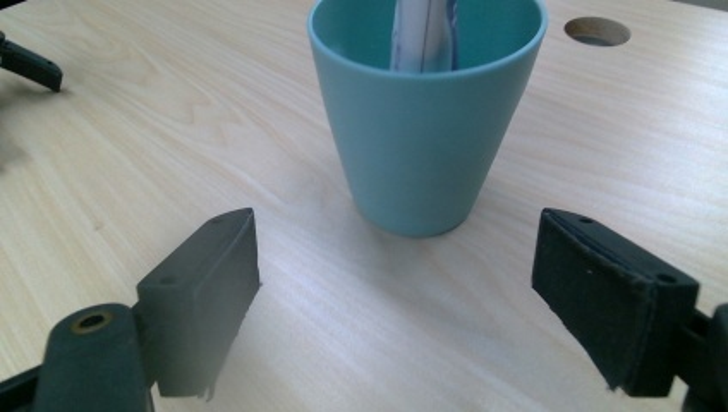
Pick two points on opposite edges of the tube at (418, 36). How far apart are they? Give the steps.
Actual size ≈ 2.1 cm
Opposite edges: (392, 36), (455, 36)
Size in the image = 455 - 392 = 63 px
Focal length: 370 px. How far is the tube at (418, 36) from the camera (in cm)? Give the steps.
Distance = focal length * actual size / size in the image = 370 * 2.1 / 63 = 12.3 cm
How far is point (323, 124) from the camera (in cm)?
26.0
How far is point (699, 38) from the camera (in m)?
0.289
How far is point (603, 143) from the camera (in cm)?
22.9
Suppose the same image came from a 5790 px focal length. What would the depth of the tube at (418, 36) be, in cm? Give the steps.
Distance = focal length * actual size / size in the image = 5790 * 2.1 / 63 = 193.0 cm
